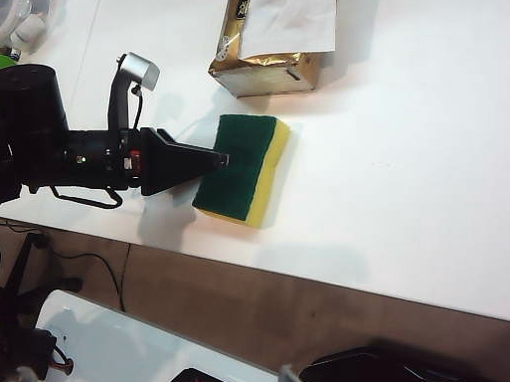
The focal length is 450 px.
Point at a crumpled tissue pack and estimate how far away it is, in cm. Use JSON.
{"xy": [271, 33], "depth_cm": 41.0}
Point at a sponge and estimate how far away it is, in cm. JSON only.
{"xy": [246, 167], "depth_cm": 42.8}
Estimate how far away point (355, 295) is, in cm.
116.7
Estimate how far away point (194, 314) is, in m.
1.487
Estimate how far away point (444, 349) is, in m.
1.009
